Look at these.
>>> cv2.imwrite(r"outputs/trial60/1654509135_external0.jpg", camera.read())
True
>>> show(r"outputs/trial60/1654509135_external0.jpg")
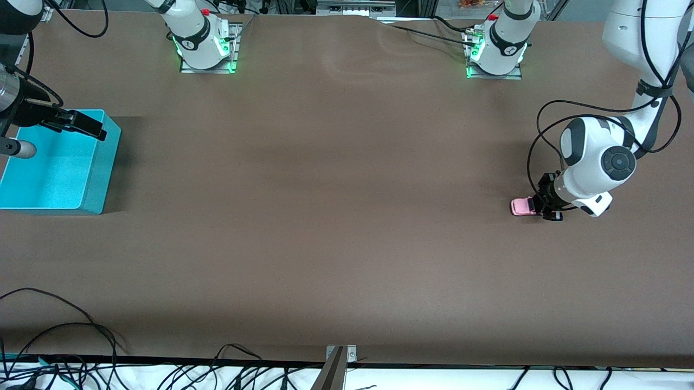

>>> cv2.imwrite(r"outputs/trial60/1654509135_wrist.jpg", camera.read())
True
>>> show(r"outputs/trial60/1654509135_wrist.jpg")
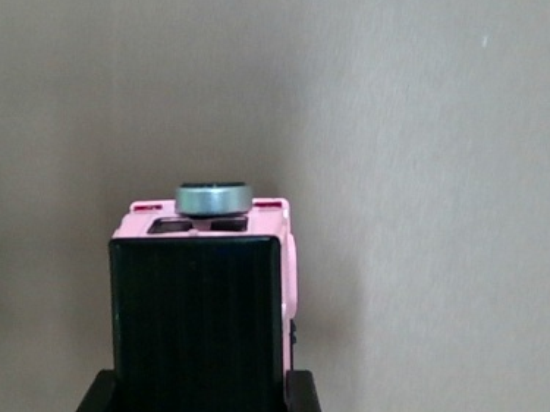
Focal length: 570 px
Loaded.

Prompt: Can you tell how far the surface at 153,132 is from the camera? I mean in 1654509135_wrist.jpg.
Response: 184 millimeters

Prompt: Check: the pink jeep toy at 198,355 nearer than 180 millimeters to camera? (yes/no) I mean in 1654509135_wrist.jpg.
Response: yes

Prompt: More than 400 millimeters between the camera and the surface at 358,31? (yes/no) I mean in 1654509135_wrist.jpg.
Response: no

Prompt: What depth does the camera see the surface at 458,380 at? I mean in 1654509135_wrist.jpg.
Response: 192 millimeters

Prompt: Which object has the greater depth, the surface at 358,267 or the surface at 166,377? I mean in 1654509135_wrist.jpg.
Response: the surface at 358,267

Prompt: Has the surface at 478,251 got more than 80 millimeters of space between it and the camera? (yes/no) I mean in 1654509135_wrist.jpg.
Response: yes

